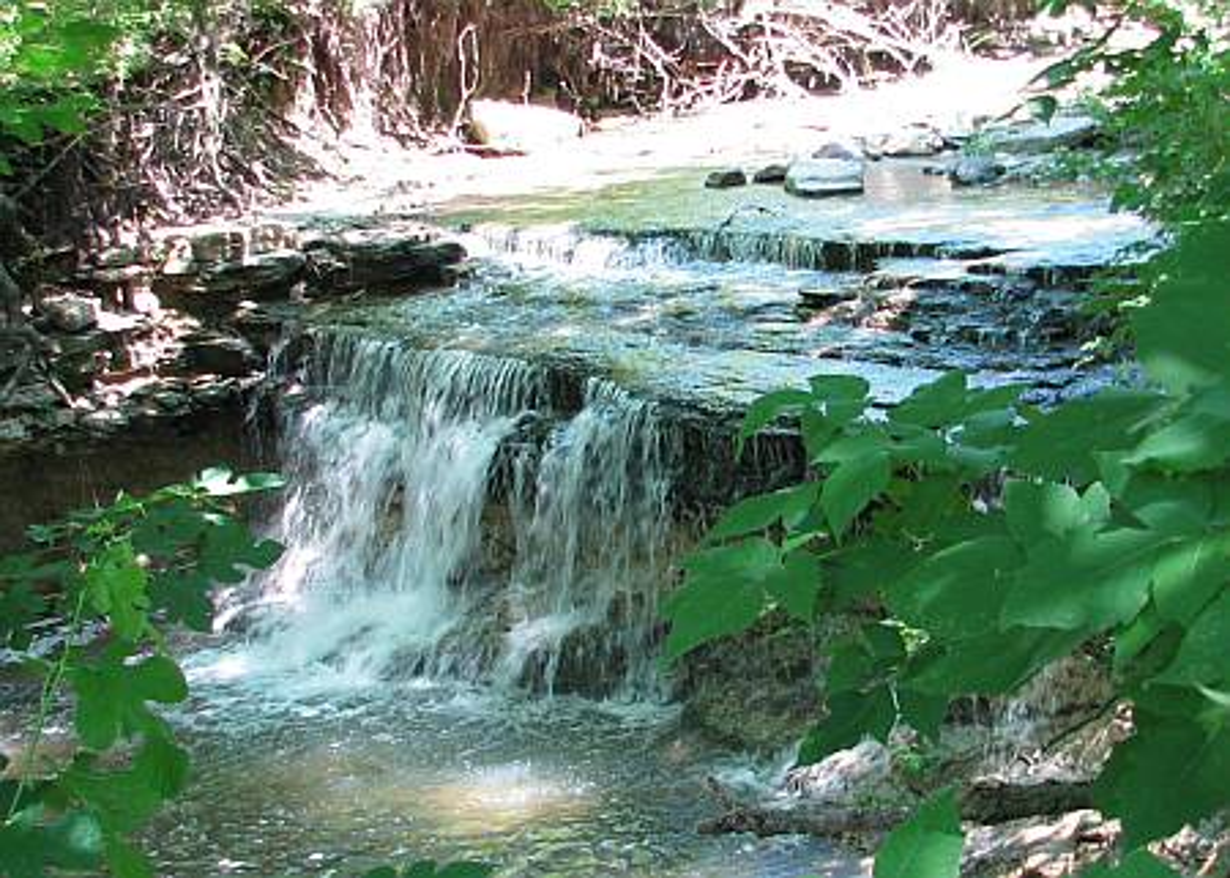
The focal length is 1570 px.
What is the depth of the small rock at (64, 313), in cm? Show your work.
Edges: (36, 310), (100, 310)
True span ≈ 33.1 cm
Span in the image = 100 - 36 = 64 px
Distance = focal length * true span / span in the image = 1570 * 33.1 / 64 = 812.0 cm
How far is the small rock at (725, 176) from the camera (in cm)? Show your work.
Edges: (704, 182), (747, 176)
True span ≈ 30.9 cm
Span in the image = sqrt((747 - 704)^2 + (182 - 176)^2) = 43 px
Distance = focal length * true span / span in the image = 1570 * 30.9 / 43 = 1128.2 cm
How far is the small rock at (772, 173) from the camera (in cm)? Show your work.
Edges: (753, 174), (786, 174)
True span ≈ 24.1 cm
Span in the image = 786 - 753 = 33 px
Distance = focal length * true span / span in the image = 1570 * 24.1 / 33 = 1146.6 cm
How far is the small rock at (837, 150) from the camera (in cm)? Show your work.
Edges: (812, 153), (864, 156)
True span ≈ 39.9 cm
Span in the image = sqrt((864 - 812)^2 + (156 - 153)^2) = 52 px
Distance = focal length * true span / span in the image = 1570 * 39.9 / 52 = 1204.7 cm
